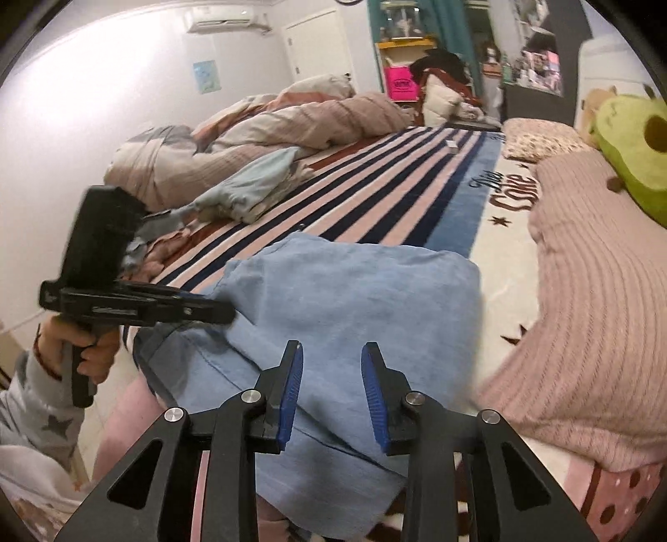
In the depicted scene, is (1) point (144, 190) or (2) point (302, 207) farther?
(1) point (144, 190)

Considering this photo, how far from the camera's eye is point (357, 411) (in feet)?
0.440

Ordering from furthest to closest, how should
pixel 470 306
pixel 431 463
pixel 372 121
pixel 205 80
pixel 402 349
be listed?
pixel 205 80 → pixel 372 121 → pixel 470 306 → pixel 402 349 → pixel 431 463

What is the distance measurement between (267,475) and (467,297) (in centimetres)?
19.8

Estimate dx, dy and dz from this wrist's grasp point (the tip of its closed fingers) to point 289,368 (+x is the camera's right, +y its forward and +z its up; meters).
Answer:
(-0.016, -0.033, 0.003)

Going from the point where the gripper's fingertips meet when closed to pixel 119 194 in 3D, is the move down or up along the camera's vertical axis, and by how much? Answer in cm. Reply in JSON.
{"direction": "up", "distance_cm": 10.6}

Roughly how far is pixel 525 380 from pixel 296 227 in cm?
40.9

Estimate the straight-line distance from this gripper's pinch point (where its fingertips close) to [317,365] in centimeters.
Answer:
4.4

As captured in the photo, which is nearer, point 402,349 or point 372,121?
point 402,349

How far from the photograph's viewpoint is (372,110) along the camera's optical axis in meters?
0.856

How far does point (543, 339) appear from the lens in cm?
15.8

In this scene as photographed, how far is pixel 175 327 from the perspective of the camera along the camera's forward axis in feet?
0.658

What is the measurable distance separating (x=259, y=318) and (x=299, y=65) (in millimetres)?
4050

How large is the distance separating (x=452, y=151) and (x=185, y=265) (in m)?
0.823

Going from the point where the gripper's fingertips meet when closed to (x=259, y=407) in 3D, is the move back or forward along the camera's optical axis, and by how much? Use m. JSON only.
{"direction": "back", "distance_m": 0.056}

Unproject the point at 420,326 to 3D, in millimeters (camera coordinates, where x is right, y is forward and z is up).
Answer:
(68, 178, -32)

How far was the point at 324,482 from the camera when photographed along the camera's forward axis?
0.357ft

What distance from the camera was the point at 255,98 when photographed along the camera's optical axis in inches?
32.20

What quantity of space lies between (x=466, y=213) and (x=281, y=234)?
32.8 centimetres

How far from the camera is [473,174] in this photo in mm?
519

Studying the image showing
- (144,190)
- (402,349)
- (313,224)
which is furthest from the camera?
(144,190)

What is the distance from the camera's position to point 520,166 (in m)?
0.518

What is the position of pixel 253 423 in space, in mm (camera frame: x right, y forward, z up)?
(-23, 68, -43)

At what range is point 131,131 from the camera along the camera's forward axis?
1.587 m

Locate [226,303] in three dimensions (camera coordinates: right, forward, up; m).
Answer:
(-0.082, 0.198, -0.017)

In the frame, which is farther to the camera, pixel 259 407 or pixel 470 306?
pixel 470 306

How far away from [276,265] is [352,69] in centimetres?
351.1
